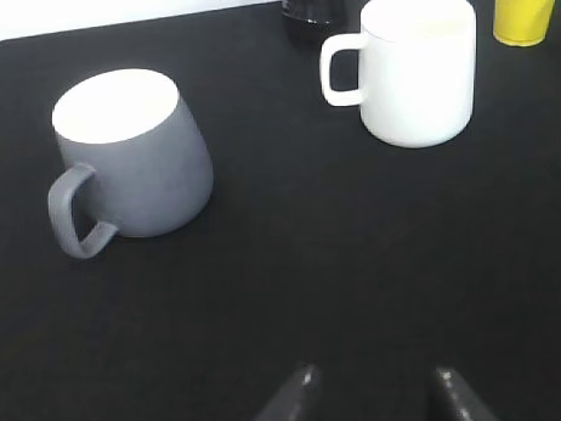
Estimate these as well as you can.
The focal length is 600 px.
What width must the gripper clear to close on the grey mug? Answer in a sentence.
I'd estimate 89mm.
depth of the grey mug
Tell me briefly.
About 355mm.
